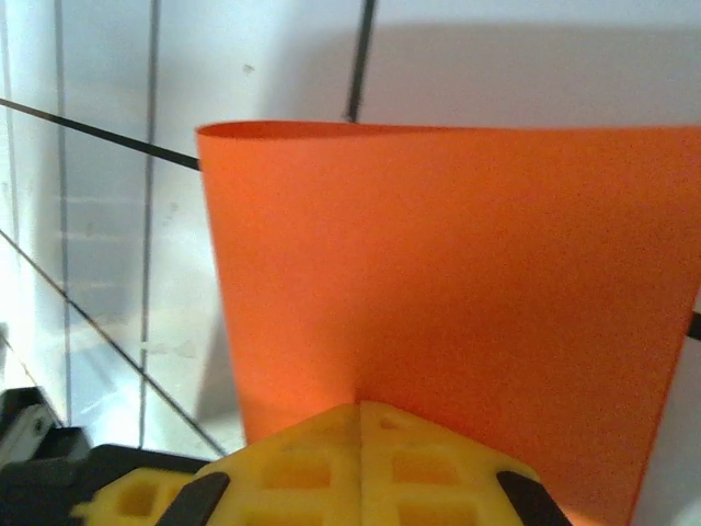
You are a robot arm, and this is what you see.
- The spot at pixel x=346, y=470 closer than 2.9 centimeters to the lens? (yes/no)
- No.
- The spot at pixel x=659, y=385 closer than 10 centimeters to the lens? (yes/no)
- Yes.
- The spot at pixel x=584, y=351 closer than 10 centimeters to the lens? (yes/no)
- Yes.
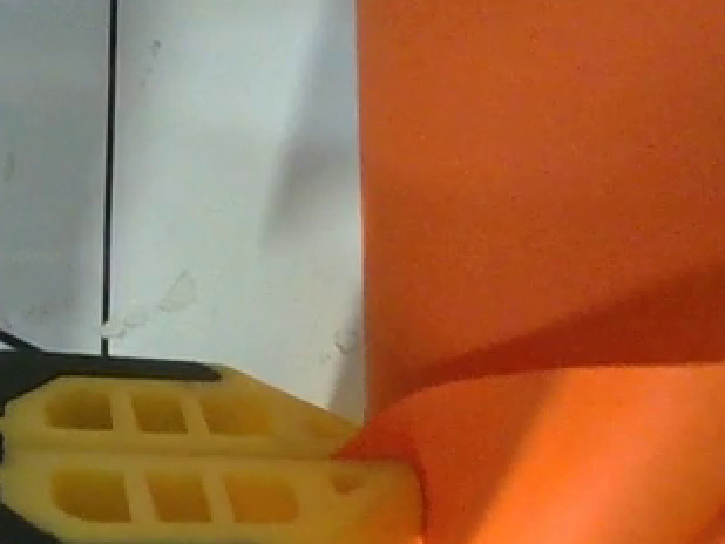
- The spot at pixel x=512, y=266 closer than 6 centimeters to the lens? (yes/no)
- No.
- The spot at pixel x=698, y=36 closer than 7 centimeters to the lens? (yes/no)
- No.
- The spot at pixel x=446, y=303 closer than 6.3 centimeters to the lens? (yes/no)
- No.
